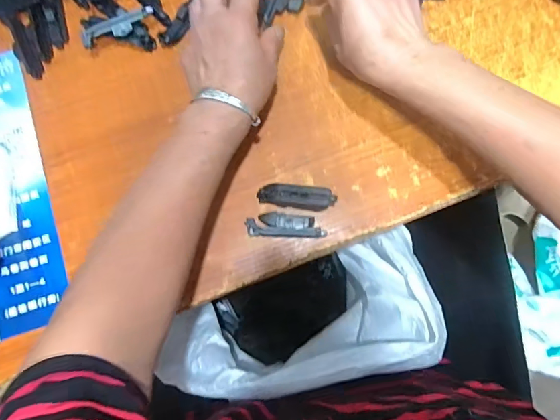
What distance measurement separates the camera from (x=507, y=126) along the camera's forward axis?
0.27 m

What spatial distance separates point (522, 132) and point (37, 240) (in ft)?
1.40

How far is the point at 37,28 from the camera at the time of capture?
1.406 feet

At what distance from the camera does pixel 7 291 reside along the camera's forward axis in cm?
39.3

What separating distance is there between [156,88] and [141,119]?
37 mm

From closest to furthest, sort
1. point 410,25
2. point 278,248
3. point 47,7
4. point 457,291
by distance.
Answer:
point 410,25
point 278,248
point 47,7
point 457,291

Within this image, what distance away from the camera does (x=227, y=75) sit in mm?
337

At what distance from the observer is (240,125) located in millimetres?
338

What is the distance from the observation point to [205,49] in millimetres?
347

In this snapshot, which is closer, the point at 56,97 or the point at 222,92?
the point at 222,92

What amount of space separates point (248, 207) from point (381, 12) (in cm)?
20.7

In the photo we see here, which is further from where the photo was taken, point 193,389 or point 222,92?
point 193,389

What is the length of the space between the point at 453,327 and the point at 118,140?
0.45 metres

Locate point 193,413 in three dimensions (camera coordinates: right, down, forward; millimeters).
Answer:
(-96, 227, 463)

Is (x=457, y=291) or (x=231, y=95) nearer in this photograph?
(x=231, y=95)

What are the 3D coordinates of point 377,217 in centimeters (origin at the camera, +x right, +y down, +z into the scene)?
(9.5, 0.7, 38.9)

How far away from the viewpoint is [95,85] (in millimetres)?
424

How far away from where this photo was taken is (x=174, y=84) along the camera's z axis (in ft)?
1.37

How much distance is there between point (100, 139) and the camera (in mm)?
411

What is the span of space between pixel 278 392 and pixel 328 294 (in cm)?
20.7

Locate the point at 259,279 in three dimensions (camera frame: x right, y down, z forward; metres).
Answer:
(-0.019, 0.066, 0.388)

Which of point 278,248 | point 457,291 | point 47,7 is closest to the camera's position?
point 278,248

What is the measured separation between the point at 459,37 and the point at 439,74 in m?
0.16
